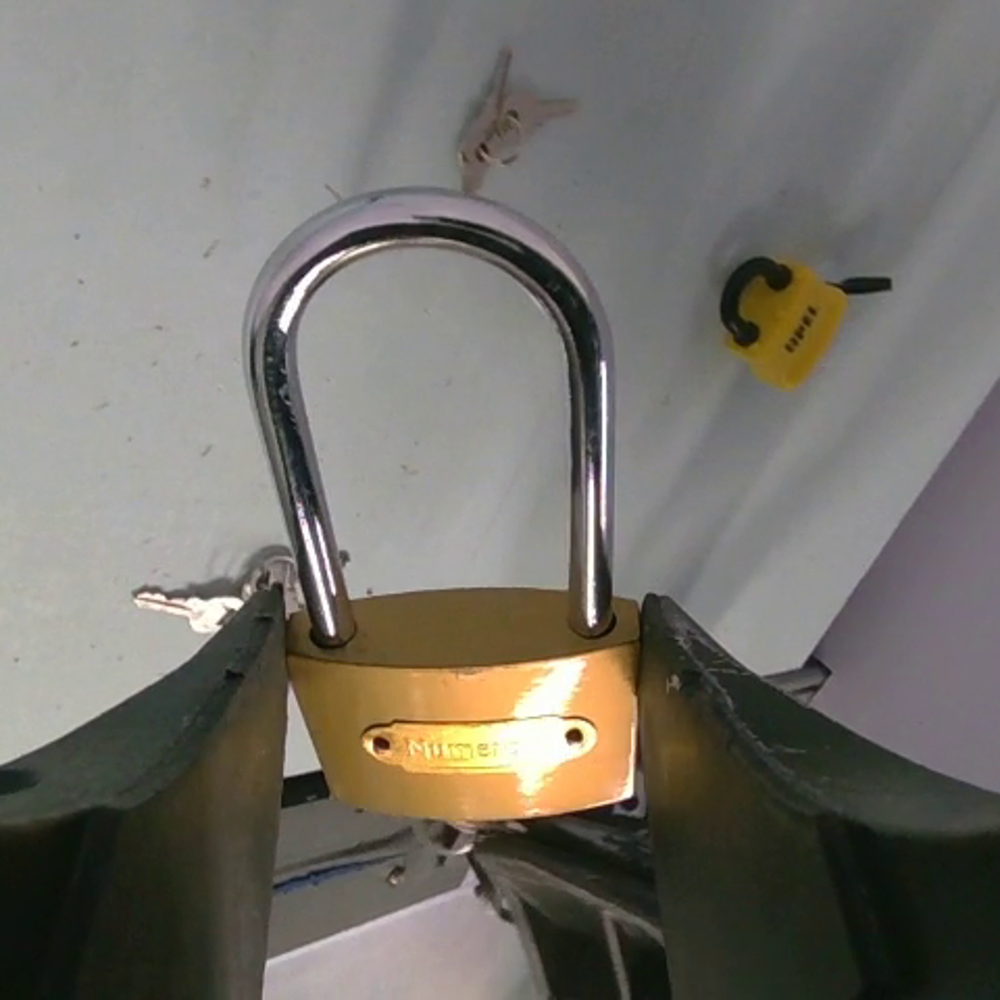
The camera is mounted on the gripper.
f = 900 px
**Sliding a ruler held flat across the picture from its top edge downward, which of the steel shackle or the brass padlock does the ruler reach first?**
the steel shackle

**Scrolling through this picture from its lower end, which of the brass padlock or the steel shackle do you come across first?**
the brass padlock

